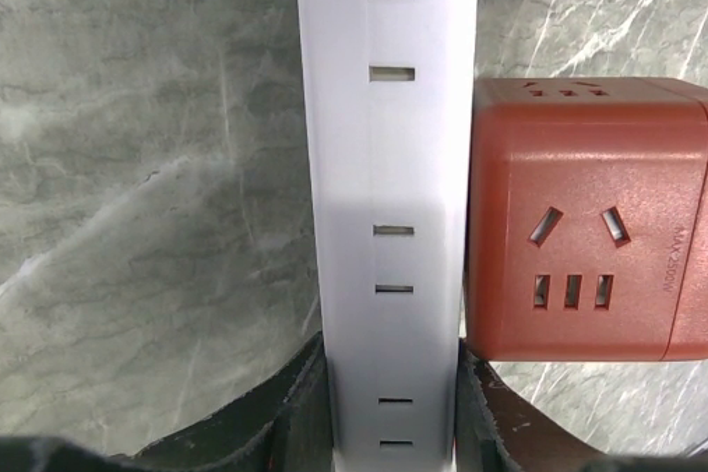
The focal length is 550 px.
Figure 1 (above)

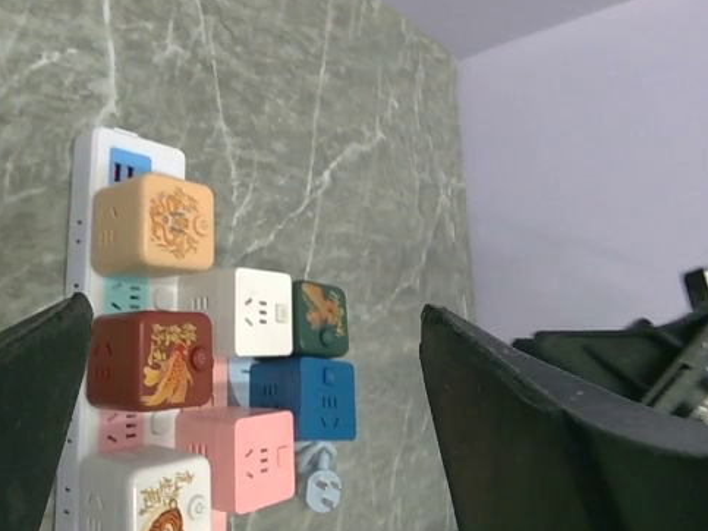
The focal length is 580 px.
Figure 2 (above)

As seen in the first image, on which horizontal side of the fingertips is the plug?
right
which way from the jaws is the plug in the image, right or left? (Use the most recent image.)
left
